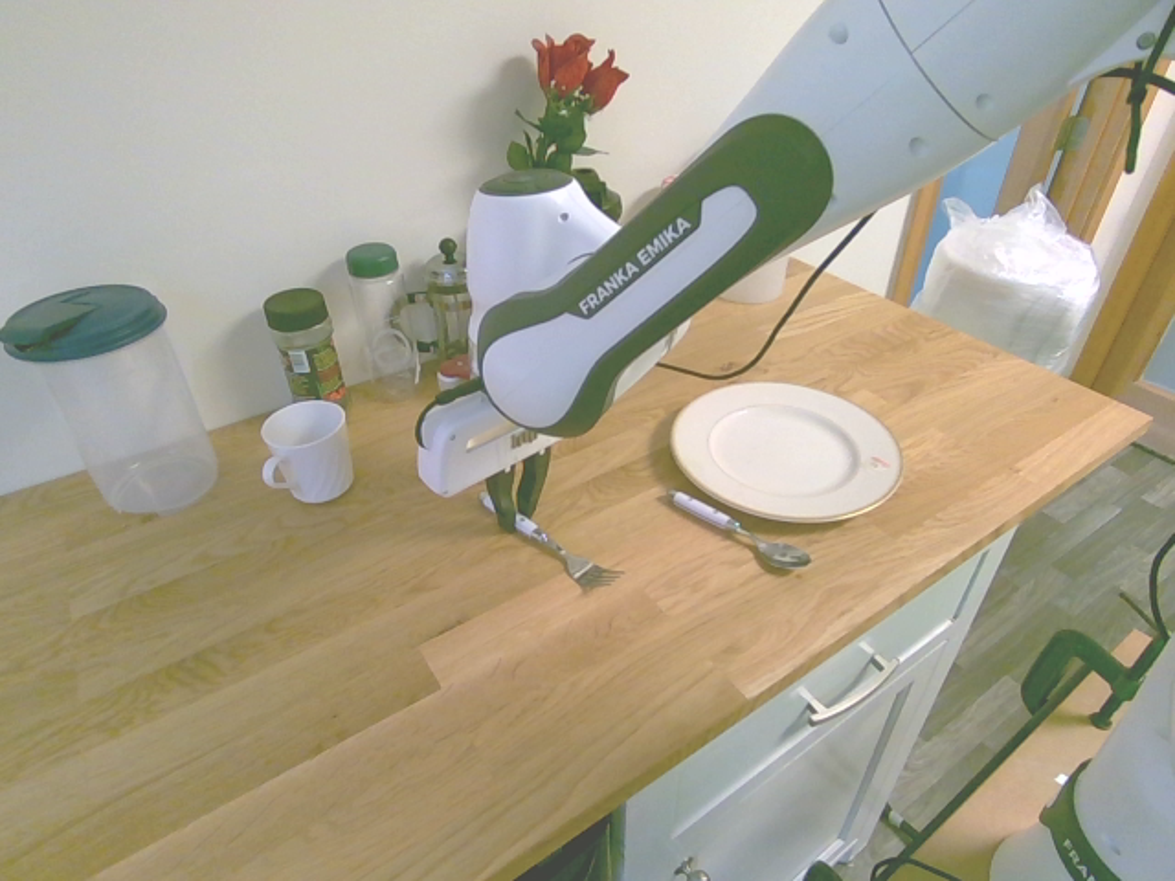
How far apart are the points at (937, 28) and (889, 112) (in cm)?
3.6
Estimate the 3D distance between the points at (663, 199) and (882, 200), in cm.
11.0
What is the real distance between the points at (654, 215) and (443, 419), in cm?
27.7
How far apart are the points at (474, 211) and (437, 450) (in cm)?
18.8
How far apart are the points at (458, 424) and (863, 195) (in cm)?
34.7
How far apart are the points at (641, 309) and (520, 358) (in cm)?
8.5
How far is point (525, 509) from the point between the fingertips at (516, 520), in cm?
1.5
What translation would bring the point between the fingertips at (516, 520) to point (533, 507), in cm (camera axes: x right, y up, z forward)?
1.8, 1.4, -1.1
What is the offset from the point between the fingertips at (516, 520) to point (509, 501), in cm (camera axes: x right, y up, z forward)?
-0.3, 2.3, -4.5
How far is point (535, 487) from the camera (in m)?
0.709
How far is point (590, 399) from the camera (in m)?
0.437
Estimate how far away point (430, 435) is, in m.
0.582
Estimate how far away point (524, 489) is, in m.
0.721
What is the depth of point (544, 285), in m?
0.469
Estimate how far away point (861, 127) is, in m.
0.332
